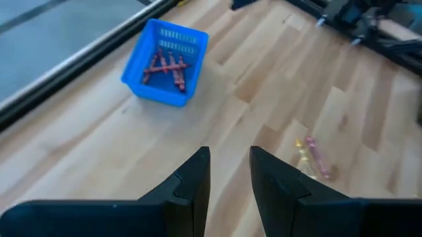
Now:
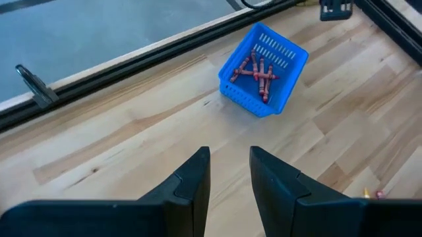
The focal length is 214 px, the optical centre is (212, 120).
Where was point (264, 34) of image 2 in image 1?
[164, 28]
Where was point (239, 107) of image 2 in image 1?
[158, 104]
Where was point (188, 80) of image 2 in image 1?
[100, 94]
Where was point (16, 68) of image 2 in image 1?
out of view
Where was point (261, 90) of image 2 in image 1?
[176, 81]
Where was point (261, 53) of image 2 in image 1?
[167, 47]
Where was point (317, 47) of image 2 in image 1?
[222, 26]
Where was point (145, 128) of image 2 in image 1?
[64, 156]
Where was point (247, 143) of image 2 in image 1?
[175, 135]
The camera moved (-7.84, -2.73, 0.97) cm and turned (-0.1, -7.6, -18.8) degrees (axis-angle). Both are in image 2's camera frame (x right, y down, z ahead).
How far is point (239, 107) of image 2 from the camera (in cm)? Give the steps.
Same point in image 1: (158, 104)
Lens distortion: small
With the camera's turn undone = (158, 104) rotated by (0.1, 7.6, 18.8) degrees = (195, 92)
Parallax in x = 195 - 239 = -44 px
Pixels from centre = 195 - 212 = -17 px
Depth = (focal length * move right - pixels from centre * move ahead) / parallax = (214 * (-7.84) - (-17) * 0.97) / (-44) = (-1677.76 - (-16.49)) / (-44) = -1661.27 / (-44) = 37.8 cm
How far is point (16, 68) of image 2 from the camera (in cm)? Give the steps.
Same point in image 1: out of view, so can't triangulate
Depth: about 29.0 cm
